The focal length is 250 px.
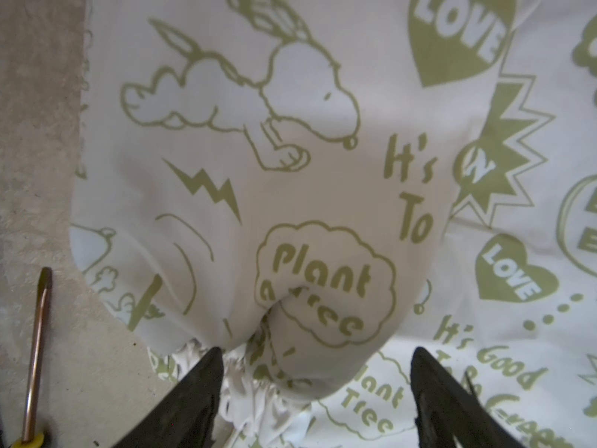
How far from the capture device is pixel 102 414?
0.517 feet

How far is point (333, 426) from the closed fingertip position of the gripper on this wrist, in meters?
0.047

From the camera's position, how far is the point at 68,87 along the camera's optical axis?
131 mm

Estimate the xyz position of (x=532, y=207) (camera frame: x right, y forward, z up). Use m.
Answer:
(0.085, 0.084, 0.006)

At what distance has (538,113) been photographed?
0.250ft

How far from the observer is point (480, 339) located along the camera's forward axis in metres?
0.097

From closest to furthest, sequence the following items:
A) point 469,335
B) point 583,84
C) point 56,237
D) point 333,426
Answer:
point 583,84
point 469,335
point 333,426
point 56,237

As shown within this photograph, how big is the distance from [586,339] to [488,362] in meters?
0.034

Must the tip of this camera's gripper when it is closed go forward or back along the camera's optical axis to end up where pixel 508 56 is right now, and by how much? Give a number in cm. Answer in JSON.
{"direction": "back", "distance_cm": 2.4}

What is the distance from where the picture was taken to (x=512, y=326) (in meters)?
0.093

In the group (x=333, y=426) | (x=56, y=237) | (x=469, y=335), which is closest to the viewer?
(x=469, y=335)

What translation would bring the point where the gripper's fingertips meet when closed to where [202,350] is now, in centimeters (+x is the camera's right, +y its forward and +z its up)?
(-4.7, 1.2, 0.1)

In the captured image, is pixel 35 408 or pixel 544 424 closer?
pixel 544 424

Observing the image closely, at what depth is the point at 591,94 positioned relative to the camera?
0.072 meters

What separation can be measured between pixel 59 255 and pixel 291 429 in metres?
0.149

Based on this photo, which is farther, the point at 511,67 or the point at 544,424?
the point at 544,424

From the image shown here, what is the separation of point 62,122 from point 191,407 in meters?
0.143

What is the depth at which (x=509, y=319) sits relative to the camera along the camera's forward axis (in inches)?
3.65

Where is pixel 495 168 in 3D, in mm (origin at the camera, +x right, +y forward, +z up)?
(71, 84, 18)

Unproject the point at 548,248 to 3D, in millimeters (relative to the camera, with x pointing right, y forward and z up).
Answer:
(91, 84, -8)

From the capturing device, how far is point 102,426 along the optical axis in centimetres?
15.9

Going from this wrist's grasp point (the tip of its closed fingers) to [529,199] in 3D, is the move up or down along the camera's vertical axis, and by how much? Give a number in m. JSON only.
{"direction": "up", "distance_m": 0.057}

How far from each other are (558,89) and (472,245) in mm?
54

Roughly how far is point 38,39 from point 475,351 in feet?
0.793

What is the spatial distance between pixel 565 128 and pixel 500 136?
2.0 cm

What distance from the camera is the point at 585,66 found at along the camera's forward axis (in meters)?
0.070

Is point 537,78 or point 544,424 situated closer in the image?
point 537,78
